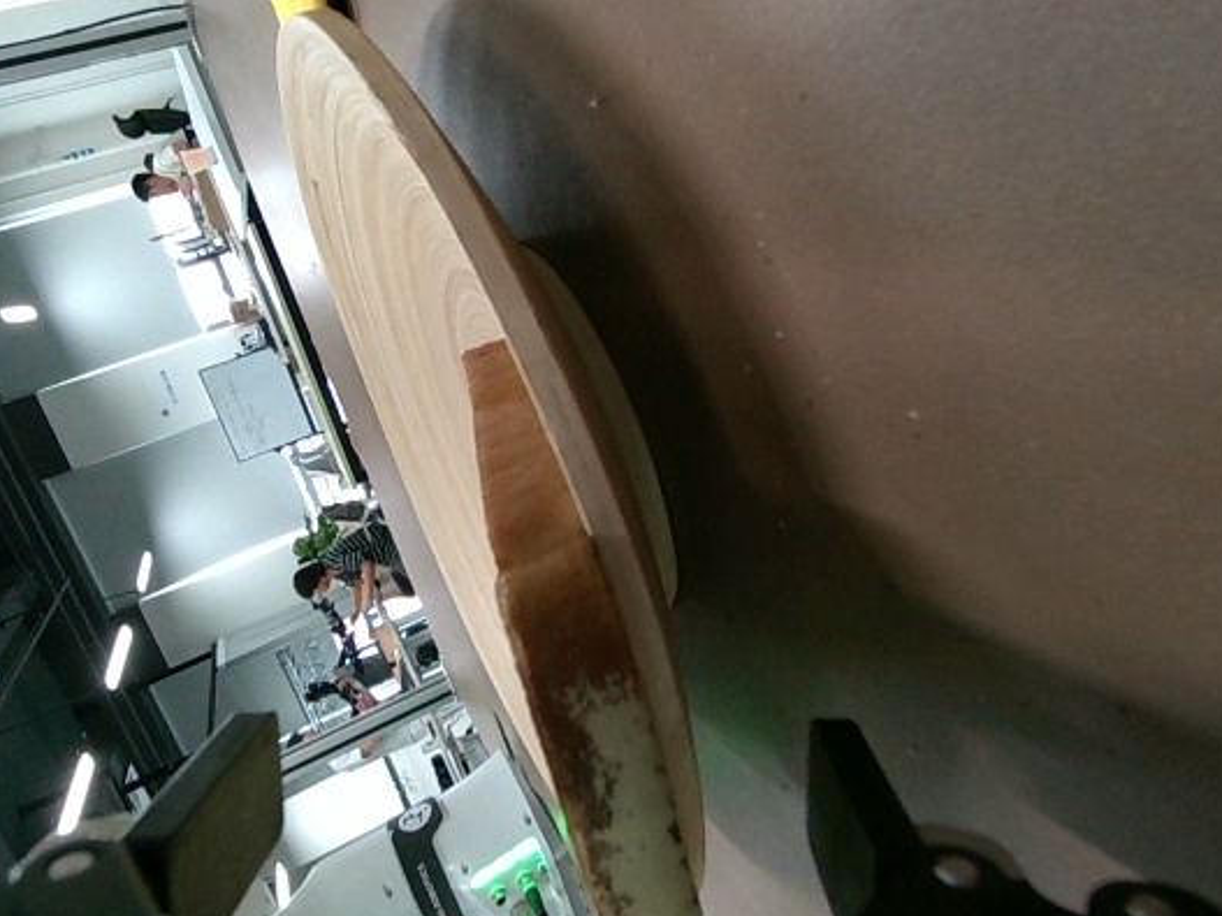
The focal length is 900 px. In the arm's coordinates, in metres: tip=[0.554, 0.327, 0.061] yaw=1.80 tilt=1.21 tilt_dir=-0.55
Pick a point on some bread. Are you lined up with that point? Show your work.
Bread: at (573, 731)
Where the gripper would land, going straight down: (825, 590)
Offset right in the image ~ 0.007 m, ignoring height (the point only appears left of the landing spot because of the viewpoint)
Offset up in the image ~ 0.018 m, ignoring height (the point only appears below the landing spot because of the viewpoint)
Image right, in the arm's axes = (cos(yaw), sin(yaw)) = (cos(1.80), sin(1.80)) = (-0.227, 0.974)
Image up, in the arm's axes = (-sin(yaw), cos(yaw)) = (-0.974, -0.227)
Move = offset right * image right + offset up * image up = 0.007 * (-0.227, 0.974) + 0.018 * (-0.974, -0.227) = (-0.019, 0.003) m
Target = tip + move = (0.554, 0.327) + (-0.019, 0.003) = (0.535, 0.330) m
Length of the move = sqrt((-0.019)**2 + 0.003**2) = 0.019 m
Lined up (within 0.02 m)? 0.019 < 0.02, so yes
